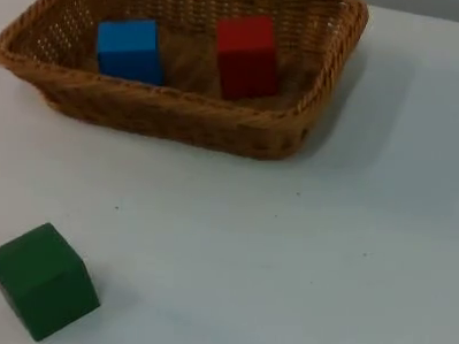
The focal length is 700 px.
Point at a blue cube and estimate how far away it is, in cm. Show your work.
Location: (127, 44)
Edge pixels: (97, 52), (158, 52)
Apparent size = 158 - 97 = 61 px
Physical size ≈ 5.0 cm
Distance = focal length · physical size / apparent size = 700 · 5.0 / 61 = 57.4 cm
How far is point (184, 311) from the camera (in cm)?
48.8
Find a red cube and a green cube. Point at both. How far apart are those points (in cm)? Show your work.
Red cube: at (246, 50), depth ≈ 59.2 cm
Green cube: at (43, 277), depth ≈ 45.0 cm
Offset in the image plane ≈ 22.7 cm
Depth offset = 59.2 - 45.0 = 14.2 cm
Total distance = √(offset in the image plane² + depth offset²) = √(22.7² + 14.2²) = 26.8 cm
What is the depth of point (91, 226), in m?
0.547
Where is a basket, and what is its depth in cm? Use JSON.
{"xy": [47, 47], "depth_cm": 64.1}
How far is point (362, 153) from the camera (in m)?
0.592
